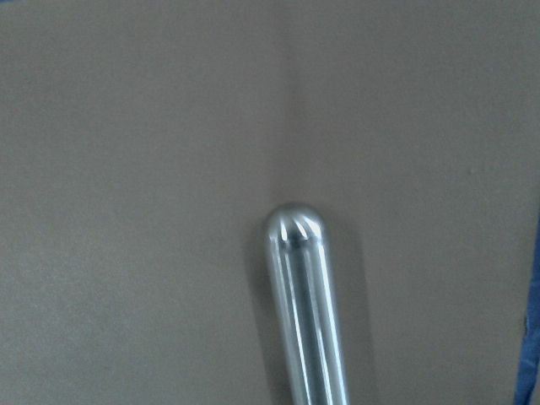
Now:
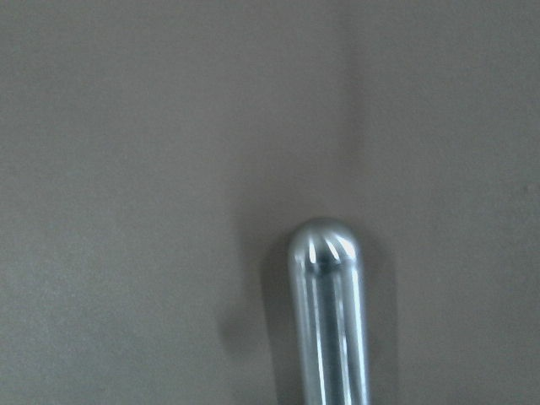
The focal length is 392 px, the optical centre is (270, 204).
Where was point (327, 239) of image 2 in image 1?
[296, 219]
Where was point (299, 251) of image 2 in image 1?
[273, 232]
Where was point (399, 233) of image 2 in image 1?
[362, 215]
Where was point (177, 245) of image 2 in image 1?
[168, 233]
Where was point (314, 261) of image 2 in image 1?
[285, 239]
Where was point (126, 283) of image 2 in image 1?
[124, 268]
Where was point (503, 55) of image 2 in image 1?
[439, 56]
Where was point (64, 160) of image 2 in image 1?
[67, 161]
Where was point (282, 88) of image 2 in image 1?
[252, 91]
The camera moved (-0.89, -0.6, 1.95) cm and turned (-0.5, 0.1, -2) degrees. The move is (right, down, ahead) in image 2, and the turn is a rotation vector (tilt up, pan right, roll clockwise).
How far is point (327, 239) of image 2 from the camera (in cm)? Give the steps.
Same point in image 1: (296, 219)
Lens distortion: small
Without the rotation = (296, 219) rotated by (0.5, -0.1, 2) degrees = (295, 216)
Parallax in x = 295 - 327 = -32 px
Pixels from centre = 295 - 270 = 25 px
Depth = (focal length × move right - pixels from centre × move ahead) / parallax = (392 × (-0.89) - 25 × 1.95) / (-32) = (-348.88 - 48.75) / (-32) = -397.63 / (-32) = 12.4 cm
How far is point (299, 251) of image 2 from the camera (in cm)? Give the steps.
Same point in image 1: (273, 232)
Lens distortion: small
Without the rotation = (273, 232) rotated by (0.5, -0.1, 2) degrees = (271, 229)
Parallax in x = 271 - 299 = -28 px
Pixels from centre = 271 - 270 = 1 px
Depth = (focal length × move right - pixels from centre × move ahead) / parallax = (392 × (-0.89) - 1 × 1.95) / (-28) = (-348.88 - 1.95) / (-28) = -350.83 / (-28) = 12.5 cm
